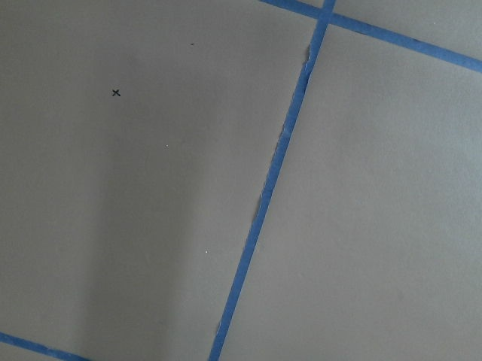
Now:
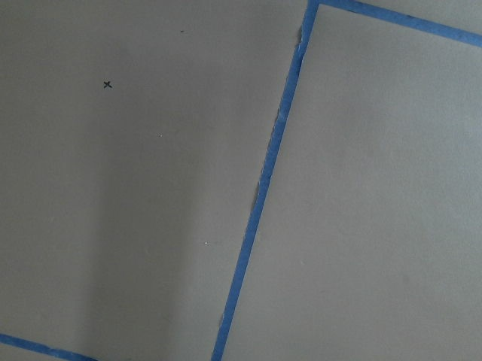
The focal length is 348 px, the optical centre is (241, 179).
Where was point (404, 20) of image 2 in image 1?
[410, 44]
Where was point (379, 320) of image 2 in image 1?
[371, 334]
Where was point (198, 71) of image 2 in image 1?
[206, 83]
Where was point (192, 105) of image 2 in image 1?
[199, 117]
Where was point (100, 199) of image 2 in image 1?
[104, 205]
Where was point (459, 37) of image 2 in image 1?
[463, 62]
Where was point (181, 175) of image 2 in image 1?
[184, 185]
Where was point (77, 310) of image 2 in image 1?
[76, 312]
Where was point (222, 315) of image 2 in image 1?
[219, 323]
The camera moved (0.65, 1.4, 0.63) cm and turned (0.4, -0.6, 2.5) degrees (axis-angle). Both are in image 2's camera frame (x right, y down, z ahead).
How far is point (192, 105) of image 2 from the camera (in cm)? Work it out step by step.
In image 1: (199, 117)
Lens distortion: small
Corrected for the turn = (199, 117) rotated by (-0.4, 0.6, -2.5) degrees = (200, 121)
Parallax in y = 121 - 105 = 16 px
Pixels from centre = 121 - 179 = -58 px
Depth = (focal length · move down - pixels from centre · move ahead) / parallax = (348 · 1.4 - (-58) · 0.63) / 16 = (487.2 - (-36.54)) / 16 = 523.74 / 16 = 32.7 cm
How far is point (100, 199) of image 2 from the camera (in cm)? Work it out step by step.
In image 1: (104, 205)
Lens distortion: small
Corrected for the turn = (104, 205) rotated by (-0.4, 0.6, -2.5) degrees = (109, 213)
Parallax in y = 213 - 199 = 14 px
Pixels from centre = 213 - 179 = 34 px
Depth = (focal length · move down - pixels from centre · move ahead) / parallax = (348 · 1.4 - 34 · 0.63) / 14 = (487.2 - 21.42) / 14 = 465.78 / 14 = 33.3 cm
